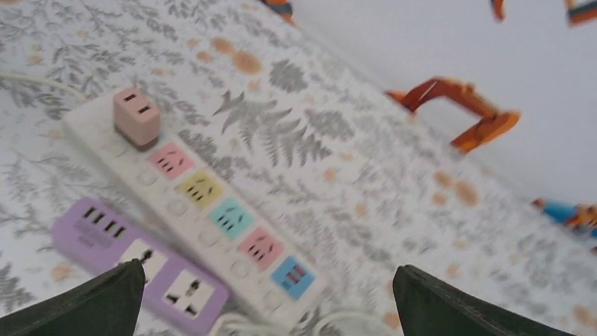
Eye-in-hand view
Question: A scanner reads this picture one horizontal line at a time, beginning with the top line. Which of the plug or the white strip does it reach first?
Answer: The plug.

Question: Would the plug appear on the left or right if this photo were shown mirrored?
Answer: Right.

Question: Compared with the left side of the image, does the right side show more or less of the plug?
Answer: Less.

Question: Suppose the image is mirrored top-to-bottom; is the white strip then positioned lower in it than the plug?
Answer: No.

